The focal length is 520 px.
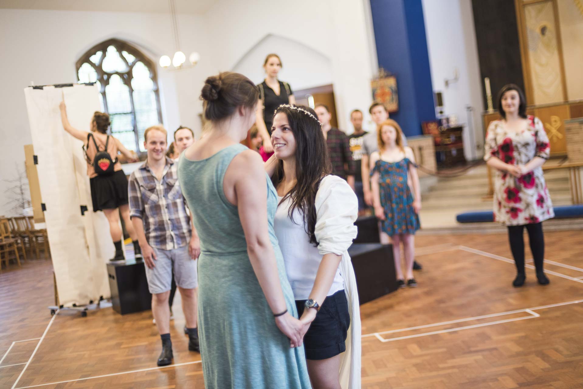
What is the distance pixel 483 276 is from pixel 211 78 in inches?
157

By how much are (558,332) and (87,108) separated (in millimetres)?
4919

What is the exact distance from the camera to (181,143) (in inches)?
158

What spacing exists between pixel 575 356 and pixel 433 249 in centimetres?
361

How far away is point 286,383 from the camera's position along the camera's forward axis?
5.32 feet

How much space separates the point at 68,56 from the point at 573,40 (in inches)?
489

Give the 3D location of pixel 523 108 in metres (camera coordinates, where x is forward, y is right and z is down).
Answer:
(4.21, 1.89, -0.70)

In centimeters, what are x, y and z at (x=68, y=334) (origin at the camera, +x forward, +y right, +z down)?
(483, -209, 130)

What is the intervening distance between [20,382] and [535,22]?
1401 cm

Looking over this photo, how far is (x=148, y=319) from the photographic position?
502 centimetres

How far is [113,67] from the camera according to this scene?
13867 millimetres

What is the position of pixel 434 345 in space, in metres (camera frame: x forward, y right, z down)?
(3.34, 0.93, 0.97)

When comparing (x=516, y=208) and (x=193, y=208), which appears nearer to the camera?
(x=193, y=208)

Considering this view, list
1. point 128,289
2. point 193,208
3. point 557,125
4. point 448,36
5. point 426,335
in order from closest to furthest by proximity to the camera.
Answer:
point 193,208 → point 426,335 → point 128,289 → point 557,125 → point 448,36

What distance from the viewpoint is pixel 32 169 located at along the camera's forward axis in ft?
18.6

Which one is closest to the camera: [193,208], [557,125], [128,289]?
[193,208]

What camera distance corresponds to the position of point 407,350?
3.32 meters

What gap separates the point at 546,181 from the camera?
8.62m

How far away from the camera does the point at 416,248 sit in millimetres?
6734

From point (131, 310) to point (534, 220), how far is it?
391cm

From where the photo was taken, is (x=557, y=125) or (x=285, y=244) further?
(x=557, y=125)

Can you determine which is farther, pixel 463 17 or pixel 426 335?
pixel 463 17

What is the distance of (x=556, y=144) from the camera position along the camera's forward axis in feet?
35.1
